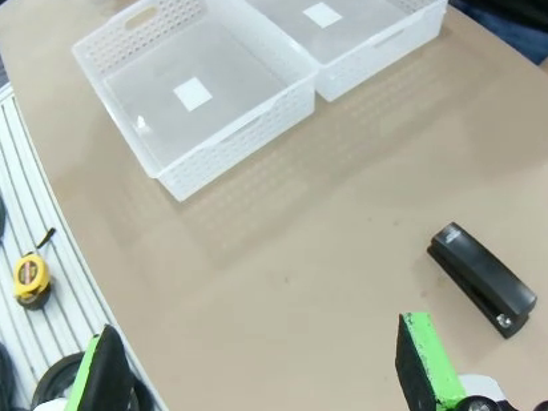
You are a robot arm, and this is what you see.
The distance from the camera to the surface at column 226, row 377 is 434 mm.
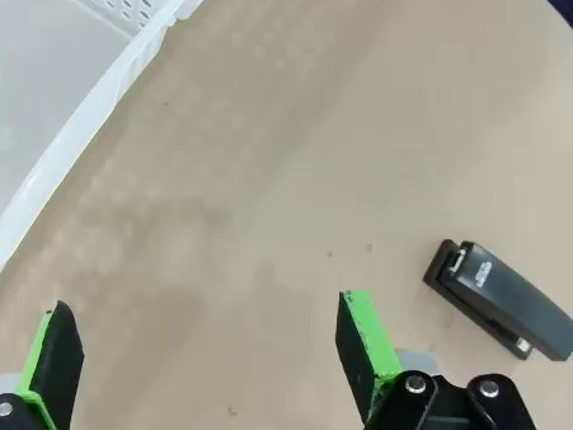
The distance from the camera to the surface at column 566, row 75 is 353 mm.
